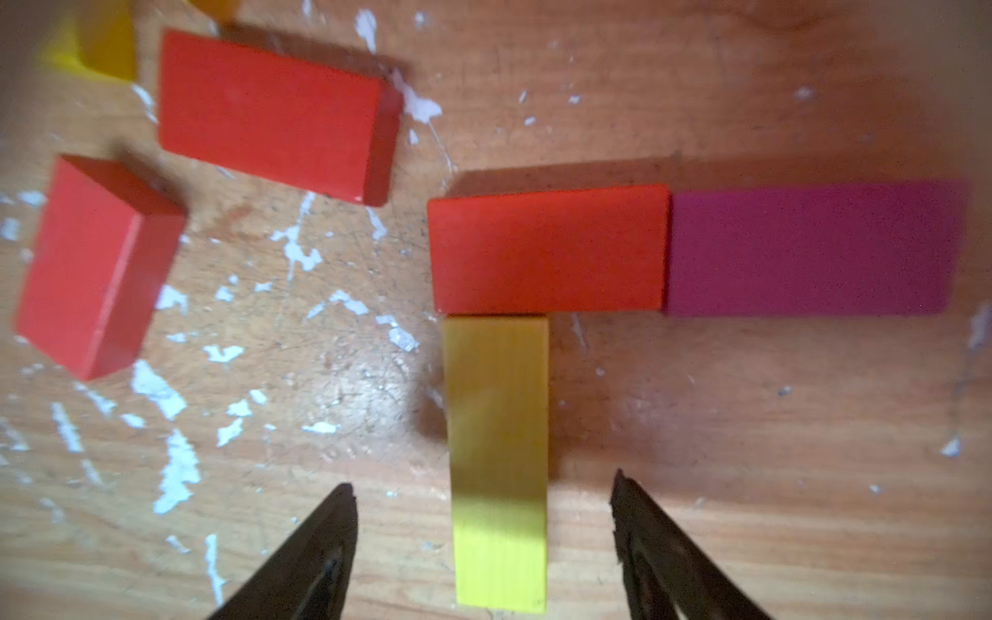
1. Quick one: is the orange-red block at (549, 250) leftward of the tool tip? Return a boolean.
False
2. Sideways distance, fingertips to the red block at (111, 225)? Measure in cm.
Left by 10.8 centimeters.
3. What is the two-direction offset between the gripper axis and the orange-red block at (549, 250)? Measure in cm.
Right by 1.5 centimeters and up by 6.0 centimeters.
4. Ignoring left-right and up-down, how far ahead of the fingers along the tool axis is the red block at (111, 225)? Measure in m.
0.035 meters.
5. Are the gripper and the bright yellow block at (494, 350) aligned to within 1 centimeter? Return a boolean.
False
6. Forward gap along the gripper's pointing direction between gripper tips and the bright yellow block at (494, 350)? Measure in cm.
1.7 centimeters.
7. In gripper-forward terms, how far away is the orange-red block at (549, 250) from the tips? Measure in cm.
2.1 centimeters.
